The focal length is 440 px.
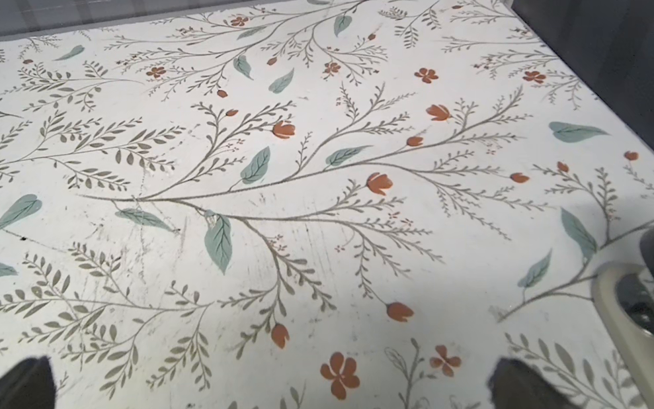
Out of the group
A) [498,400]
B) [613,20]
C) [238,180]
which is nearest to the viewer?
[498,400]

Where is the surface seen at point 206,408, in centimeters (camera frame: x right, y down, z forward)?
(-5.2, 7.8, 19.8)

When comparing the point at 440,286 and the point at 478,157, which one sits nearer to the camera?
the point at 440,286

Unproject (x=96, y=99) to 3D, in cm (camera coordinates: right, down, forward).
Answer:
(-18.0, -7.6, 32.0)

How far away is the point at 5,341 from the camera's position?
0.687 feet

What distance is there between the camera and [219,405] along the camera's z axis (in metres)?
0.199

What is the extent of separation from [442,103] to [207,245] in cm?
18.8

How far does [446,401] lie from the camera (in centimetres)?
20.6

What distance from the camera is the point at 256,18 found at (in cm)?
39.5

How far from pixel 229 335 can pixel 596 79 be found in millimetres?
345

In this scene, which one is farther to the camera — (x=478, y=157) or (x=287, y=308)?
(x=478, y=157)

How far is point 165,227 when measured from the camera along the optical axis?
25.1 cm

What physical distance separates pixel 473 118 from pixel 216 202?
0.593 feet

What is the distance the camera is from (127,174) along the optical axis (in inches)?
10.80

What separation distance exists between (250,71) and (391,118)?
0.389 ft

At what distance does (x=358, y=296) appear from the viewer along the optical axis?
23.2 centimetres

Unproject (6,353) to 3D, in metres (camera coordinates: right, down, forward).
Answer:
(-0.152, 0.065, 0.206)

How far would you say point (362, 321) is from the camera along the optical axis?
0.224m

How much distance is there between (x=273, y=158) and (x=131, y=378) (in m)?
0.140

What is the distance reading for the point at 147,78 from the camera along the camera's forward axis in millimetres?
337

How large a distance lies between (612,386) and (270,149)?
0.201 metres

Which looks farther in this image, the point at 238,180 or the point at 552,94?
the point at 552,94

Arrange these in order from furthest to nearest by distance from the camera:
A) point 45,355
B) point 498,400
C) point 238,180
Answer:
point 238,180 → point 45,355 → point 498,400
